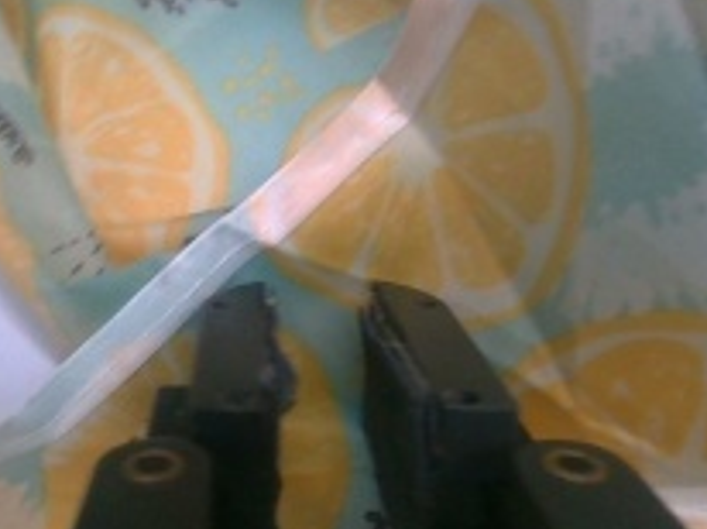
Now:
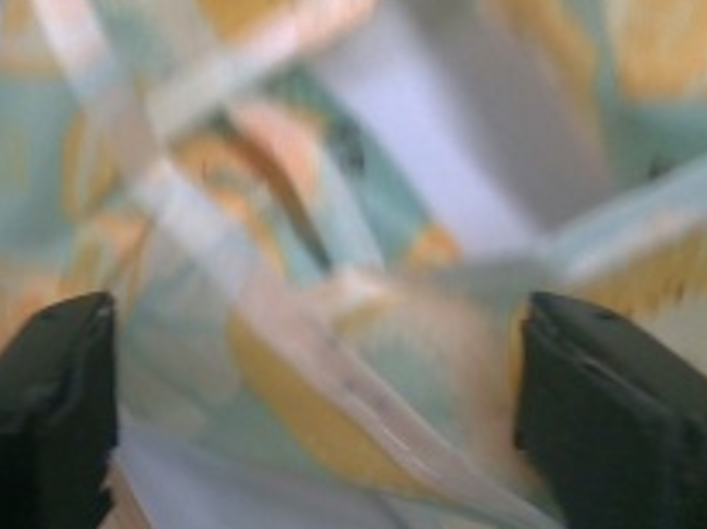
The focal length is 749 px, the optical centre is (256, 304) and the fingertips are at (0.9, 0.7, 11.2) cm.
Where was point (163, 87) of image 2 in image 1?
out of view
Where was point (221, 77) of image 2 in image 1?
out of view
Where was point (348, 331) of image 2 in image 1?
out of view
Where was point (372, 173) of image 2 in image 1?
out of view
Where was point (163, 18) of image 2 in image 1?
out of view
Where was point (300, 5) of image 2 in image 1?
out of view
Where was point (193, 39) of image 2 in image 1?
out of view
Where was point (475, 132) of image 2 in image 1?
[9, 301]
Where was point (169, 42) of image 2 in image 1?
out of view
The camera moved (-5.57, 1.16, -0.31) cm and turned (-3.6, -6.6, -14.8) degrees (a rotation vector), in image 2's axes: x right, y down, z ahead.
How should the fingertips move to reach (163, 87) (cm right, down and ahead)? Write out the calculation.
Match in image 1: out of view, so can't triangulate
Depth by eye: about 11.9 cm
Right of the camera = (x - centre x) * depth / focal length = (163 - 256) * 11.9 / 749 = -1.5 cm
Down from the camera = (y - centre y) * depth / focal length = (87 - 304) * 11.9 / 749 = -3.4 cm
From the fingertips = (right, down, depth) - fingertips = (-1.5, -3.4, 11.9) - (0.9, 0.7, 11.2) = (-2.4, -4.1, 0.7) cm
Between the fingers? no
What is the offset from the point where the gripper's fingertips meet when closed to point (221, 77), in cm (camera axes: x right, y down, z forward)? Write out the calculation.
Match in image 1: out of view, so can't triangulate
Depth by eye: about 11.7 cm
Right of the camera = (x - centre x) * depth / focal length = (221 - 256) * 11.7 / 749 = -0.5 cm
Down from the camera = (y - centre y) * depth / focal length = (77 - 304) * 11.7 / 749 = -3.5 cm
From the fingertips = (right, down, depth) - fingertips = (-0.5, -3.5, 11.7) - (0.9, 0.7, 11.2) = (-1.4, -4.2, 0.5) cm
Between the fingers? no
